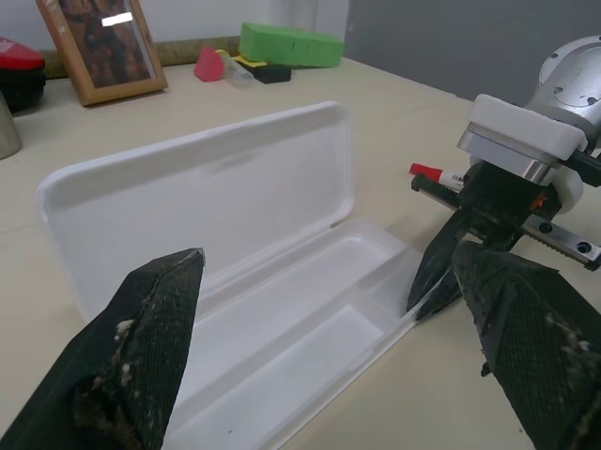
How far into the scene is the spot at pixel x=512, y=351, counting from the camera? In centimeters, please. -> 7.5 cm.
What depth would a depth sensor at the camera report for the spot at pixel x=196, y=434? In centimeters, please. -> 19.4 cm.
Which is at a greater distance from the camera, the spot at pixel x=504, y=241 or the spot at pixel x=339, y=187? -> The spot at pixel x=339, y=187.
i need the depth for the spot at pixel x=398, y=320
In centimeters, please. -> 25.6 cm.
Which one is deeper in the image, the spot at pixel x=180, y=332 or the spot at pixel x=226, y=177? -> The spot at pixel x=226, y=177.
